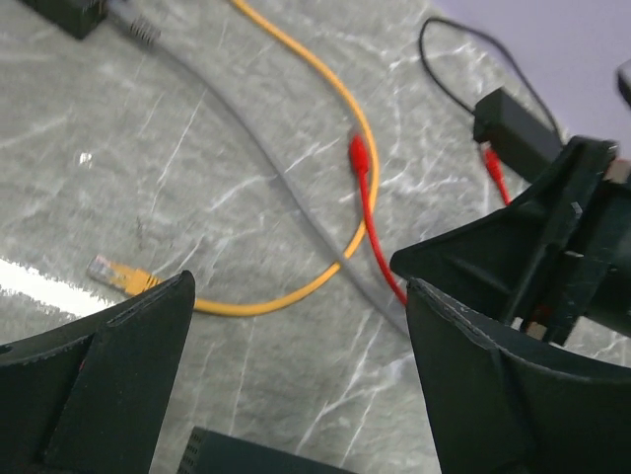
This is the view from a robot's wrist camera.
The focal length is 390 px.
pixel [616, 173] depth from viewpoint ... 16 centimeters
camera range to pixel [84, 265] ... 20 centimeters
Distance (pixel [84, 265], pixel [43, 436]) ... 15 centimeters
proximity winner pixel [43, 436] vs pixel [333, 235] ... pixel [43, 436]
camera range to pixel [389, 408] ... 27 centimeters
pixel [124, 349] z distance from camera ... 10 centimeters
